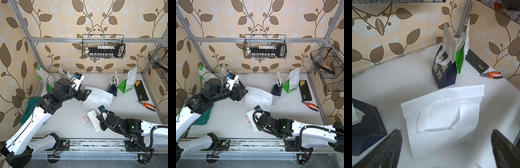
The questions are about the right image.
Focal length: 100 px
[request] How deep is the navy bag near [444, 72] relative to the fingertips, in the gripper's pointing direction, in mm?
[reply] In the gripper's forward direction, the gap from the tips to the navy bag near [444, 72] measures 349 millimetres.
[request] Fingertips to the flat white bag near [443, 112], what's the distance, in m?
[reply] From the fingertips, the distance to the flat white bag near [443, 112] comes to 0.199 metres.
